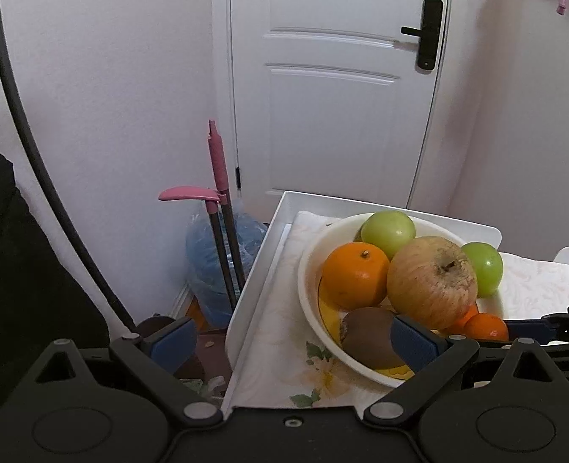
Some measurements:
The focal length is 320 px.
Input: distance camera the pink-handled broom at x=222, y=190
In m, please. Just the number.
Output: 0.504
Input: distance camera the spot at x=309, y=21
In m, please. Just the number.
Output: 0.944
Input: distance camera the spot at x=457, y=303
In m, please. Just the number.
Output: 0.194
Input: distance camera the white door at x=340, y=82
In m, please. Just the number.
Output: 1.066
